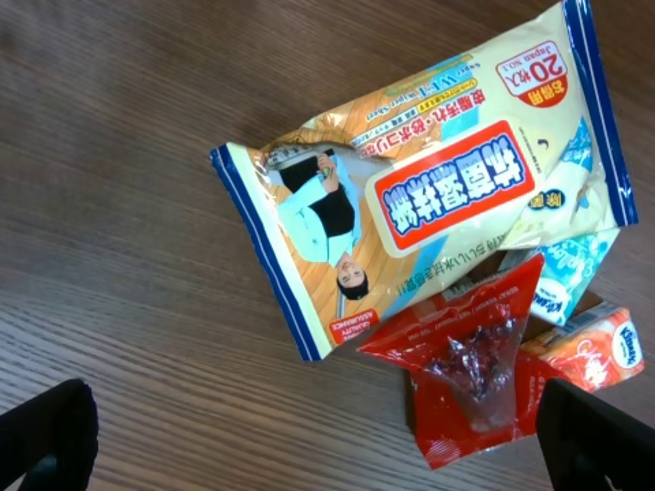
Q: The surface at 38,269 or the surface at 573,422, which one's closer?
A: The surface at 573,422.
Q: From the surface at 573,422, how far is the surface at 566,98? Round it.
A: 21 centimetres.
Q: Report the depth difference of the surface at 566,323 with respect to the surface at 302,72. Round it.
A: 6 centimetres.
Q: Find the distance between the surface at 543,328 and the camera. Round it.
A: 31 centimetres.
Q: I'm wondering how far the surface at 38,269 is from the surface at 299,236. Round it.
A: 16 centimetres.
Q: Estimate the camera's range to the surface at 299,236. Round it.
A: 24 centimetres.
